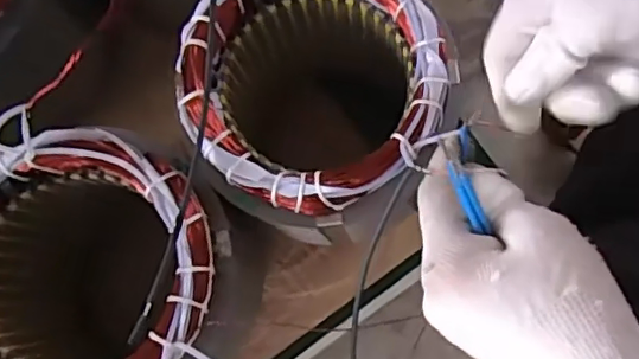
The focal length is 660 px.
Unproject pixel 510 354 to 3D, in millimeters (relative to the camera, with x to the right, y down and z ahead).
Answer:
(77, 70, 261)

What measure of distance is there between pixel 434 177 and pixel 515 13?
8.1 cm

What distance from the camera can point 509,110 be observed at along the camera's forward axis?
29.8cm

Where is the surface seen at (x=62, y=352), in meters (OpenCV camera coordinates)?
(-0.172, 0.116, 0.470)

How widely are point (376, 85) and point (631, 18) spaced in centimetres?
25.2

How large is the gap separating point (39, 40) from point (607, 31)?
35.4 cm

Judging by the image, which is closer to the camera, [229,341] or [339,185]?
[339,185]

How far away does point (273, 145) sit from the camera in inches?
19.02

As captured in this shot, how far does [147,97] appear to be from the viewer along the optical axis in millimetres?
495

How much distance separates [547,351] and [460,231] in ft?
0.184

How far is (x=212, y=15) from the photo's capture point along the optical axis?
34.6 centimetres

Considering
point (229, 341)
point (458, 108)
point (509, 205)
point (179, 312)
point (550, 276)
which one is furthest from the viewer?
point (458, 108)

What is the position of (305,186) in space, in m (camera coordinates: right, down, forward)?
(-0.006, 0.003, 0.325)

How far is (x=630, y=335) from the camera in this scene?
0.235m

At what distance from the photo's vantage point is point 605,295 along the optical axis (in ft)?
0.785

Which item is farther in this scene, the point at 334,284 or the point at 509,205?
the point at 334,284

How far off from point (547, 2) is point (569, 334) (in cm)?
13.7

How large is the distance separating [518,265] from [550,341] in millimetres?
30

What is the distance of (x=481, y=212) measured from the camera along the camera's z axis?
26.4cm

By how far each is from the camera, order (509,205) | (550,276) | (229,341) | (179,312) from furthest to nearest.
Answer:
(229,341)
(179,312)
(509,205)
(550,276)

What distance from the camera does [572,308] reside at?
238 mm

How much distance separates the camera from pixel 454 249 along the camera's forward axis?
261 millimetres
